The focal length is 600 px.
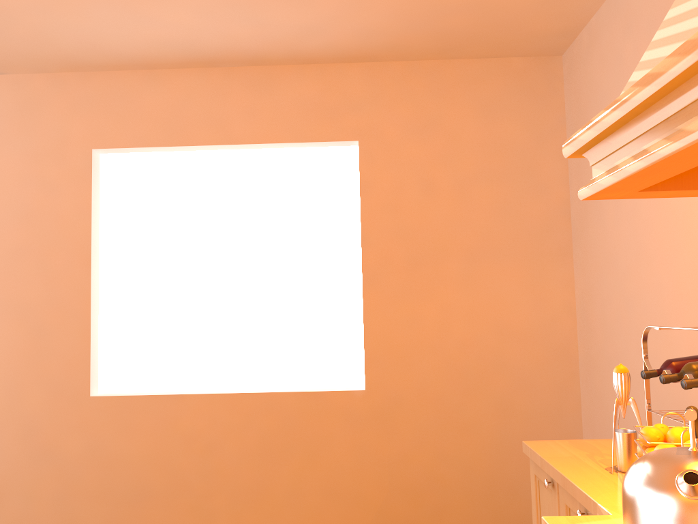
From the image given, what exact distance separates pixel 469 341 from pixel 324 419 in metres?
0.88

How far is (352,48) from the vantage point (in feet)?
10.5

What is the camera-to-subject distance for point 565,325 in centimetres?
323

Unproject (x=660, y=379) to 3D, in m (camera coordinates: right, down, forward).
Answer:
(0.88, 0.33, 1.72)

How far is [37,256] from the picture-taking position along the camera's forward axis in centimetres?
333

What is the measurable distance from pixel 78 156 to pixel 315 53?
1435 millimetres

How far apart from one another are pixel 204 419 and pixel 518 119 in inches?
92.9

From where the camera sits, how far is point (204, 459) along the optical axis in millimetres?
3223

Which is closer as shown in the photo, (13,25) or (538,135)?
(13,25)

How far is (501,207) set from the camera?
130 inches

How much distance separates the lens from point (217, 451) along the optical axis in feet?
10.6

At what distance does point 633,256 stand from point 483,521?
1595 mm

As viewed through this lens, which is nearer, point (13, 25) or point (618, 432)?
point (618, 432)

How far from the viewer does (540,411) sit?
3.20 m

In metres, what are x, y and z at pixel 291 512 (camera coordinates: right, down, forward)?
(-0.30, 1.32, 3.19)

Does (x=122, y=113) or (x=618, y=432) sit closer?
(x=618, y=432)

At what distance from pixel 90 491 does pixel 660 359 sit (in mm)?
2854

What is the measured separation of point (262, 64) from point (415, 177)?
1.06 m

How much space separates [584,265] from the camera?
310 centimetres

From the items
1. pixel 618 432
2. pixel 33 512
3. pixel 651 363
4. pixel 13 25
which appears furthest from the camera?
pixel 33 512

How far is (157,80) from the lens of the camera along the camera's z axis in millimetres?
3391

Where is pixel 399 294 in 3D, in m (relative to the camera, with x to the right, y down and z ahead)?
(0.27, 0.17, 3.27)

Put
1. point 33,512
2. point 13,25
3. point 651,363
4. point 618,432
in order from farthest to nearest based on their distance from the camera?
1. point 33,512
2. point 13,25
3. point 651,363
4. point 618,432
